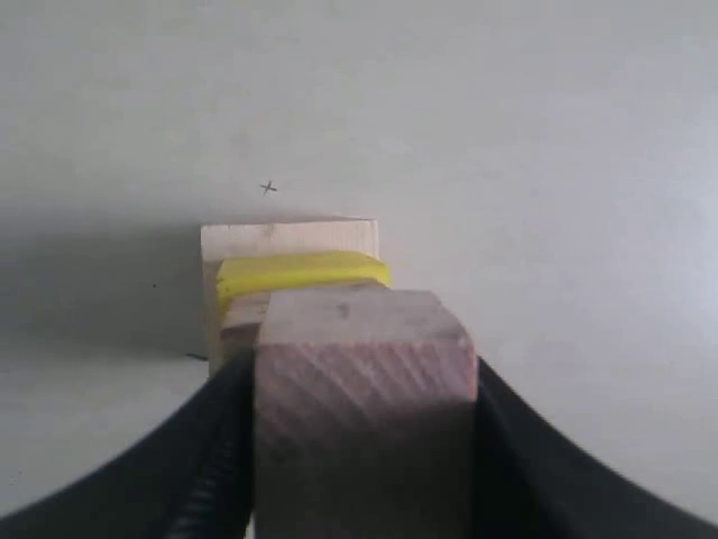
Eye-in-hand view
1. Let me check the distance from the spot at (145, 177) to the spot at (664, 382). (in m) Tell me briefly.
The straight-line distance between the spot at (145, 177) and the spot at (664, 382) is 0.361 meters.
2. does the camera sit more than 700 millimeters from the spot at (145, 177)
No.
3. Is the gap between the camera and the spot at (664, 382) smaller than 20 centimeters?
No.
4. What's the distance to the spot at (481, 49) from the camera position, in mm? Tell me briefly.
The z-distance from the camera to the spot at (481, 49) is 345 millimeters.
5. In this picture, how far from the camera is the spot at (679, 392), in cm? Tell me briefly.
The depth of the spot at (679, 392) is 38.3 centimeters.
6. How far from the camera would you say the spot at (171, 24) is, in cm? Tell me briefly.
The spot at (171, 24) appears at a camera distance of 31.0 centimeters.
